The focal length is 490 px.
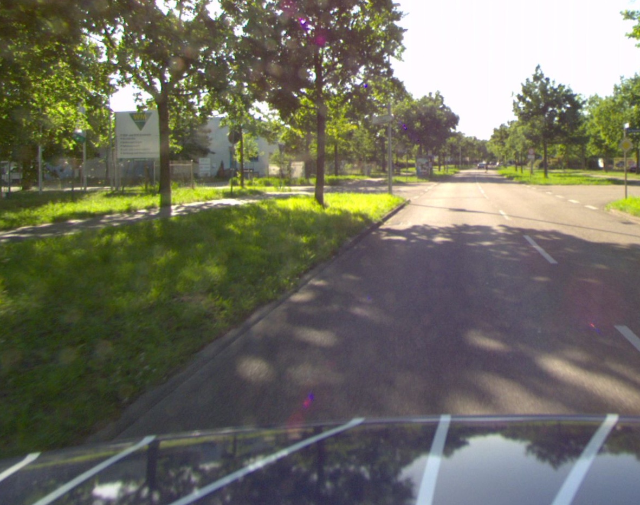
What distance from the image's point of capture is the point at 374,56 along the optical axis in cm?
1707

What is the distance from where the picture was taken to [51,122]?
69.8 ft

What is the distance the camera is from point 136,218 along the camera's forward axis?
52.6 ft

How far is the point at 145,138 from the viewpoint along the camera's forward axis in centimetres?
2985

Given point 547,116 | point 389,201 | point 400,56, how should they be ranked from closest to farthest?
1. point 400,56
2. point 389,201
3. point 547,116

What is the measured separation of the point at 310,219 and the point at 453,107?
57961mm

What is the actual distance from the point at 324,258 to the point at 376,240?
9.22 ft

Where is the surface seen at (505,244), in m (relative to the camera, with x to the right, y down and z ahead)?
(3.78, -0.11, 9.55)

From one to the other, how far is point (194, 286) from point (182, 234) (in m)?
5.85

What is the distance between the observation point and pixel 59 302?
21.9 feet

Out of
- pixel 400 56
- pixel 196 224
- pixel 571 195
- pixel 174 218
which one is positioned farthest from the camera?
pixel 571 195

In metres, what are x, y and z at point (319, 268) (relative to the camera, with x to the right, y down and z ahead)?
(0.08, 0.24, 8.28)

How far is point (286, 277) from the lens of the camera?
7.51m

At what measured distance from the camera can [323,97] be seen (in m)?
15.5

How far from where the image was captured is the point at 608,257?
25.8ft

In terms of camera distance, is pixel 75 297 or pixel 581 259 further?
pixel 581 259

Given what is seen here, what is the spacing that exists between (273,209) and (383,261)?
29.2 feet

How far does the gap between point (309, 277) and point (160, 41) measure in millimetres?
3927

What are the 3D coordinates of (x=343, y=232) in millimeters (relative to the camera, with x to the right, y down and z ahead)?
(619, -469, 11531)

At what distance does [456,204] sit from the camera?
761 inches

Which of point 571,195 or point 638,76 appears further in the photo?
point 638,76

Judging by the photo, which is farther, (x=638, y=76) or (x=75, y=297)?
(x=638, y=76)

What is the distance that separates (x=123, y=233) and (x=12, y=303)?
5689 mm
